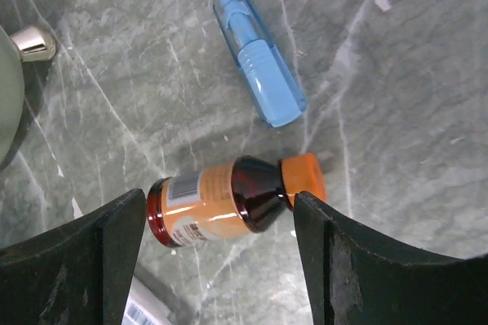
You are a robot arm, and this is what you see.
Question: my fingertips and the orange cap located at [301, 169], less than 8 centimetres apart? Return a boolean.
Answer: true

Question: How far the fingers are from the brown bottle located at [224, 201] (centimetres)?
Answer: 2.0 centimetres

